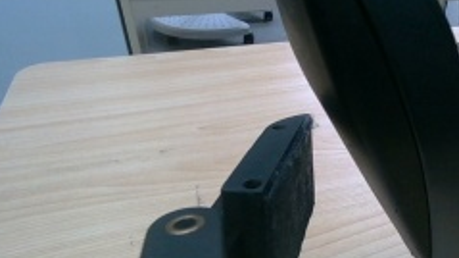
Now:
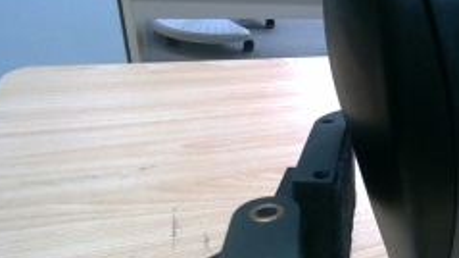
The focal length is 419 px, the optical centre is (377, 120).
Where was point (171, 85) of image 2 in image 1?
[181, 73]
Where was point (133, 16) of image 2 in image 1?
[132, 15]
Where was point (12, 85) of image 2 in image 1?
[27, 81]
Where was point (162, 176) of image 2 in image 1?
[181, 157]
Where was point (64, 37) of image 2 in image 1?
[66, 41]
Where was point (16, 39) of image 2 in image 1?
[19, 45]
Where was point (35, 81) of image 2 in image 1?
[48, 76]
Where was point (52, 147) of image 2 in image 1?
[73, 136]
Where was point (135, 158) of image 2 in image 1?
[153, 142]
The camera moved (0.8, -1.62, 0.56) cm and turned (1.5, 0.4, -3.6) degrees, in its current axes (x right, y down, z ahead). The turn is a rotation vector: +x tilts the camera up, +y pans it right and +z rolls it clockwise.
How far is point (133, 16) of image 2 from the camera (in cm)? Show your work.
In image 1: (132, 15)
Lens distortion: small
Corrected for the turn = (132, 15) rotated by (-1.5, -0.4, 3.6) degrees = (136, 11)
Shift in y = 11 - 16 = -5 px, too small to triangulate
Estimated depth ≈ 131.9 cm
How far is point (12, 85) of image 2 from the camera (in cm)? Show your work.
In image 1: (27, 81)
Lens distortion: too large to triangulate
Estimated depth ≈ 41.7 cm
